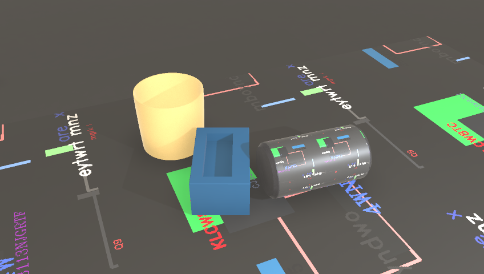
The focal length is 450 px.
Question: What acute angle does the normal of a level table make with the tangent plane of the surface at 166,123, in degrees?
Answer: 1

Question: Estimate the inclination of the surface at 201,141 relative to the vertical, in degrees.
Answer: 90

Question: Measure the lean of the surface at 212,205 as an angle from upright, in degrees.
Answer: 0

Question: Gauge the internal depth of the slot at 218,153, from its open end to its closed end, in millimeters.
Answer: 12

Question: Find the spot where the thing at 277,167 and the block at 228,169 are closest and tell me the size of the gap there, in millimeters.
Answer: 8

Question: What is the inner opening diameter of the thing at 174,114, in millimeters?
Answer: 86

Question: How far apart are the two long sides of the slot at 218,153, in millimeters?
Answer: 33

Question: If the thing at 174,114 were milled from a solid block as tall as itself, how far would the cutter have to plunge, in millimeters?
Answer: 79

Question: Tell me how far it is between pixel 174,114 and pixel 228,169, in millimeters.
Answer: 95

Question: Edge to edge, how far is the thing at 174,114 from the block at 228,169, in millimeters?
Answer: 7

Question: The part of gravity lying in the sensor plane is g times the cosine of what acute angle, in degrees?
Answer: 37

